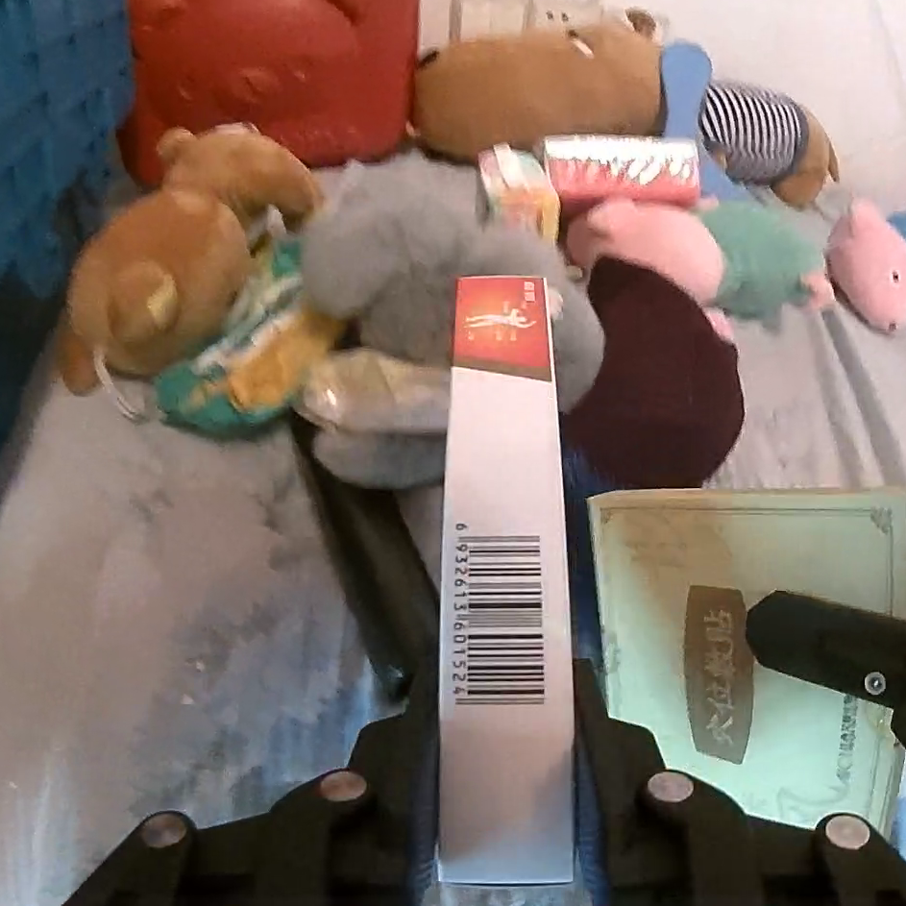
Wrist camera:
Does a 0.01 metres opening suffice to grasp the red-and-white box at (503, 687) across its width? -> no
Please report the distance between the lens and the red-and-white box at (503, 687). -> 10.0 centimetres
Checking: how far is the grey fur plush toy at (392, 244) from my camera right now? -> 22.1 centimetres
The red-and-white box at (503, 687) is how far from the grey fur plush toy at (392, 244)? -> 19.2 centimetres
